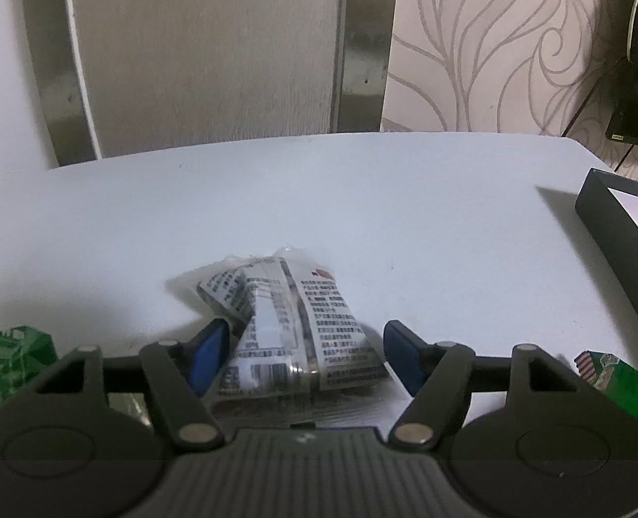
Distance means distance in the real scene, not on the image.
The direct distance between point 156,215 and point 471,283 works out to 20 cm.
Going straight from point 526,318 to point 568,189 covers 20 cm.
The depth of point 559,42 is 41 cm.
